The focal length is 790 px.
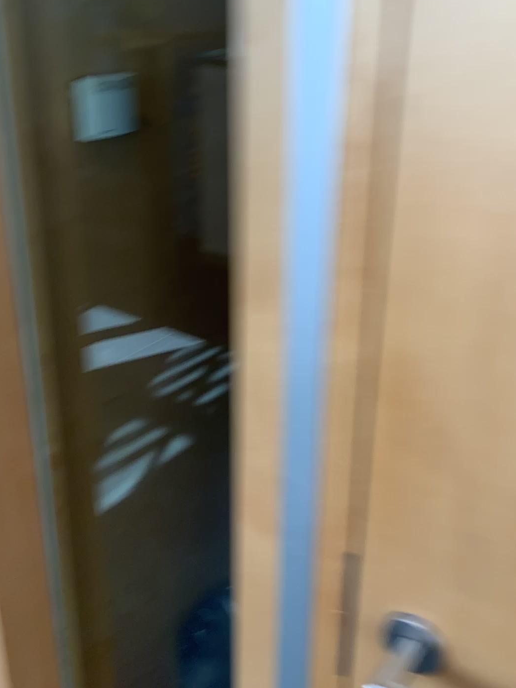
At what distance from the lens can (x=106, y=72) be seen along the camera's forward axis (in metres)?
1.05

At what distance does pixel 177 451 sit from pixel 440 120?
42.5 inches

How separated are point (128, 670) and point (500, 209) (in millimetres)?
1298

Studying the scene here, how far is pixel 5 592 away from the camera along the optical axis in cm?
116

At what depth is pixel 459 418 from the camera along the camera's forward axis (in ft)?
1.85

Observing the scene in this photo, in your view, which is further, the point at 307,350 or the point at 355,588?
the point at 355,588

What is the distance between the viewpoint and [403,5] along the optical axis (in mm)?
483

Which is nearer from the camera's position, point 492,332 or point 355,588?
point 492,332

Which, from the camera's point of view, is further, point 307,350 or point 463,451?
point 307,350

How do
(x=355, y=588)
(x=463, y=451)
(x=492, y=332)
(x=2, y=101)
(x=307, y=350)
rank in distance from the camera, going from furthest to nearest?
(x=2, y=101)
(x=355, y=588)
(x=307, y=350)
(x=463, y=451)
(x=492, y=332)

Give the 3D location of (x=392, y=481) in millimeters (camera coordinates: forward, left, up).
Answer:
(623, -106, -108)

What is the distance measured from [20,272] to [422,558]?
59 cm

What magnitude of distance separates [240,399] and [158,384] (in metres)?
0.45

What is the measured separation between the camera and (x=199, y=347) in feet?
4.29

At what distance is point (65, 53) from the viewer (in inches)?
39.5

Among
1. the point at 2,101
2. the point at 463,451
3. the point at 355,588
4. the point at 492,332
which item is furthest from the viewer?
the point at 2,101

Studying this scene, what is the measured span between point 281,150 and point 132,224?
2.18 ft

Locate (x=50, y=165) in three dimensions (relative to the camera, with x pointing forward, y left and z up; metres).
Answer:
(1.00, 0.26, 0.23)

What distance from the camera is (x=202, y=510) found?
5.27 feet

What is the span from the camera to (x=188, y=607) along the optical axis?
1.67 meters

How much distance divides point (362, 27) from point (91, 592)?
112 centimetres

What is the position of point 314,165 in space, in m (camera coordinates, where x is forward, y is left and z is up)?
(0.57, -0.04, 0.13)

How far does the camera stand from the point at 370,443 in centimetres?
63
